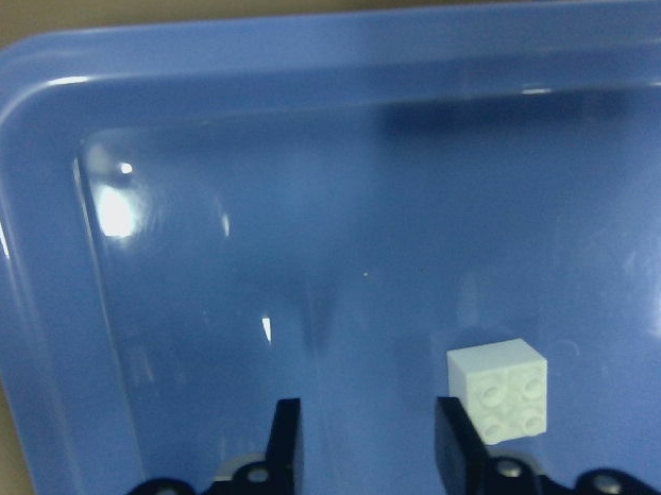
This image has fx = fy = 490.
### Is point <160, 338> farther from the camera than point <553, 445>, or is it the other way around?
Farther: point <553, 445>

### What's the distance to point <647, 248> from the camera position?
Roughly 199 mm.

### In this picture, how far from the camera is point <122, 460>?
It's 175 mm away.

### Along the viewing direction, how far away is point <201, 200>?
Around 168 mm.

### Compare the depth of point <109, 245> and point <392, 350>. Which is farther?
The more distant is point <392, 350>.

